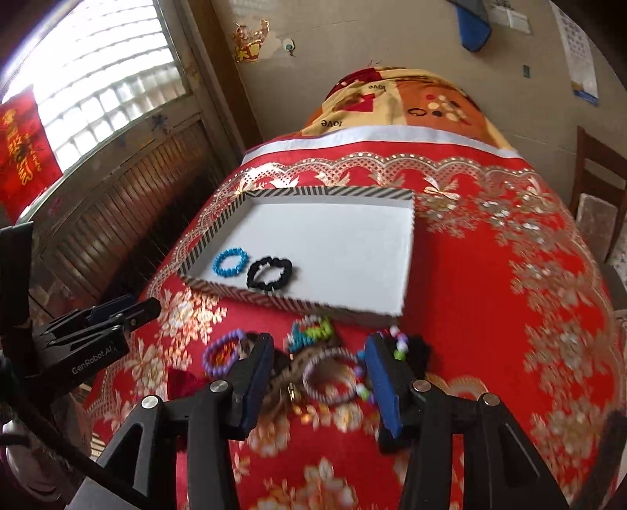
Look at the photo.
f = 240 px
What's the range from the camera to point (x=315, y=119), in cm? 60.2cm.
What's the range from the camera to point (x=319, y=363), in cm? 22.6cm.
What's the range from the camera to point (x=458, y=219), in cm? 32.9cm.
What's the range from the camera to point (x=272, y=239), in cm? 39.1cm.
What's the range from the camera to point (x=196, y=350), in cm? 28.5cm.
